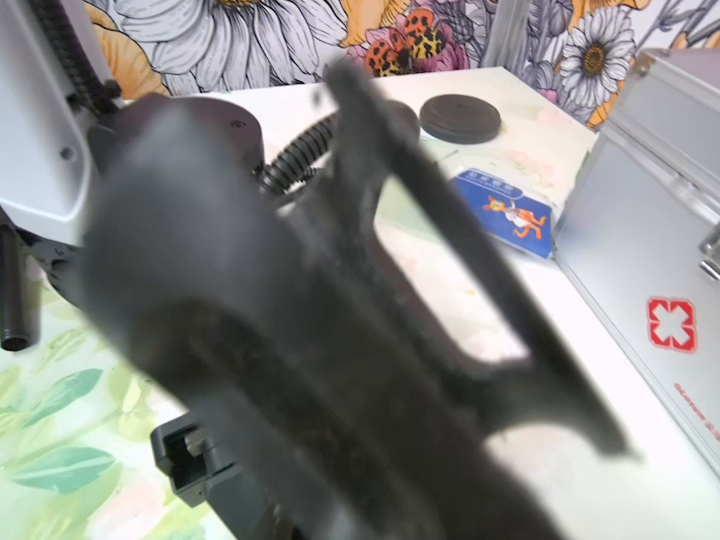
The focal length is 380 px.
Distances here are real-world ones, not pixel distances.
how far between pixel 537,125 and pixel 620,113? ~29.5 centimetres
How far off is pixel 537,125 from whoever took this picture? ~53.5 centimetres
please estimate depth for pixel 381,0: ~61.4 centimetres
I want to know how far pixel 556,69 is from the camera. ~61.7 centimetres
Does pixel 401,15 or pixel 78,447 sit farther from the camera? pixel 401,15
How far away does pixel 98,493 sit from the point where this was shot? ~21.3 centimetres
